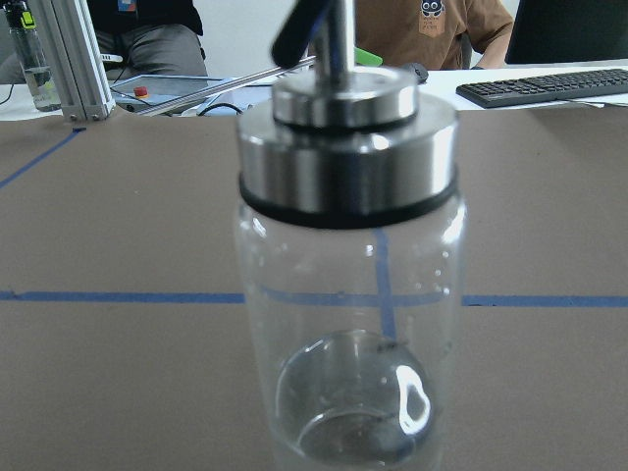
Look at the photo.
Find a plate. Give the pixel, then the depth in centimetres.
Not in frame

please estimate depth for the point at (591,419)
Give it in centimetres.
21.8 centimeters

Which is the far one, the table at (530,177) or the point at (119,235)?
The table at (530,177)

From the camera's point of view, which is nearer: the point at (193,290) or the point at (323,415)?
The point at (323,415)

Is there a scale in this image?
No

